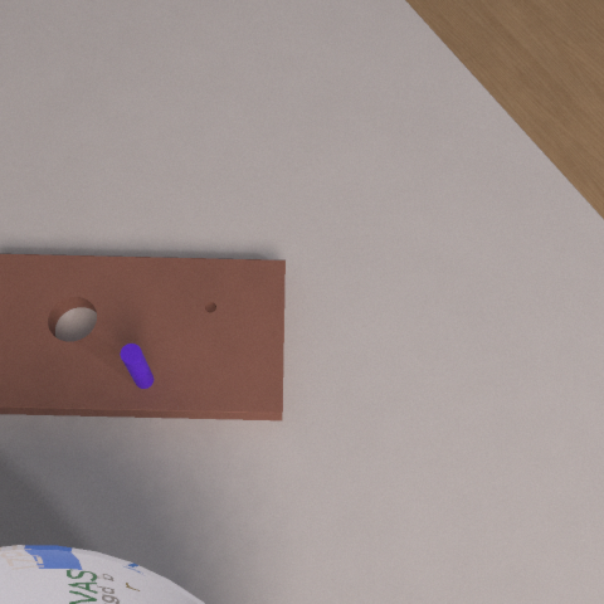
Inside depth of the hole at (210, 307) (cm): 0.3 cm
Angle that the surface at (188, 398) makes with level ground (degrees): 0°
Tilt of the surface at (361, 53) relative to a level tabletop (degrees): 0°
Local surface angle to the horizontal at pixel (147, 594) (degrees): 70°
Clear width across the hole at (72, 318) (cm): 3.0 cm
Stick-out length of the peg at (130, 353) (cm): 4.5 cm
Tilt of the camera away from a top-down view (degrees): 24°
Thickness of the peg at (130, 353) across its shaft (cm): 1.1 cm
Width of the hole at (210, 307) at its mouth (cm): 0.7 cm
